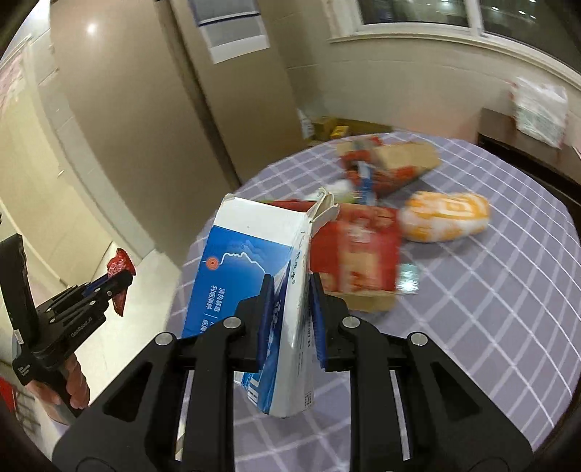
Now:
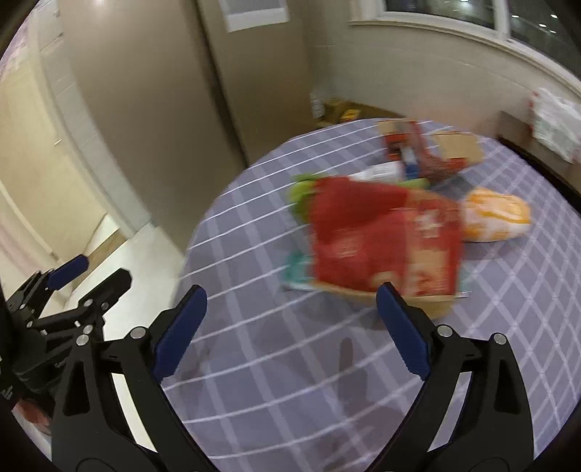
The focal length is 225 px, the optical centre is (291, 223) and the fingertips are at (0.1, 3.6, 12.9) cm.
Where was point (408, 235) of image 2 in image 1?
[340, 241]
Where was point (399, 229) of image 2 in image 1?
[333, 237]
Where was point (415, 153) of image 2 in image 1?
[369, 168]
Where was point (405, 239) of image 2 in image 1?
[338, 245]
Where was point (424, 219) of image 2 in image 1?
[354, 227]
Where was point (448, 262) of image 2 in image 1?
[379, 262]
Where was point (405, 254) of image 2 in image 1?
[338, 257]
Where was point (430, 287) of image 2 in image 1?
[361, 284]
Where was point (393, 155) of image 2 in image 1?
[351, 171]
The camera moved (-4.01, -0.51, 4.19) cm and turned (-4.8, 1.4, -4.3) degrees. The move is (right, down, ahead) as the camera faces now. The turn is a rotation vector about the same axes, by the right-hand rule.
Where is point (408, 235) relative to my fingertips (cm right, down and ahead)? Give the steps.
Match in image 1: (340, 241)
Lens distortion: too large to triangulate
Depth: about 12.3 cm
Right of the camera: about 7.0 cm
Down from the camera: about 0.7 cm
Offset = (right, down, depth) - fingertips = (7.0, 0.7, 12.3) - (0.1, 3.6, 12.9) = (6.9, -2.9, -0.6) cm
If I closed now, would that point be between the fingertips? no
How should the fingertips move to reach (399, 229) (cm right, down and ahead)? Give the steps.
Match in image 1: (333, 237)
Lens distortion: too large to triangulate
Depth: about 12.5 cm
Right of the camera: about 6.6 cm
Down from the camera: about 0.3 cm
Offset = (right, down, depth) - fingertips = (6.6, 0.3, 12.5) - (0.1, 3.6, 12.9) = (6.5, -3.3, -0.4) cm
If I closed now, would that point be between the fingertips? no
